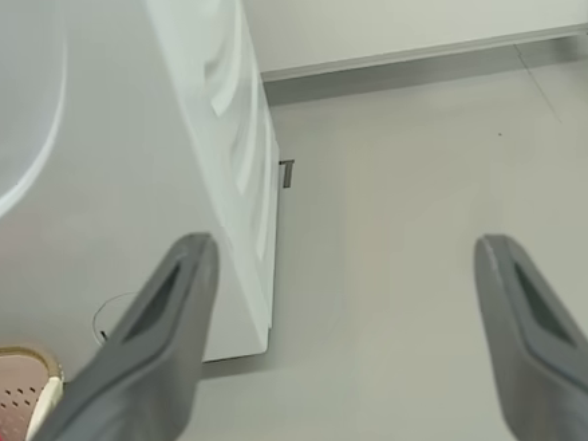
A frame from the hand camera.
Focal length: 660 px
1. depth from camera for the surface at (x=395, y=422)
That's 621 mm.
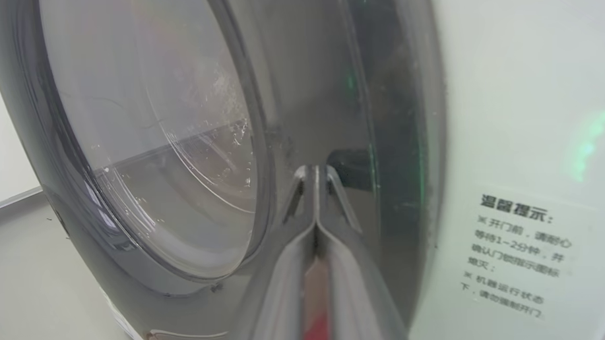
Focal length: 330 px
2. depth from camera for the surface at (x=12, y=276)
That's 701 mm.
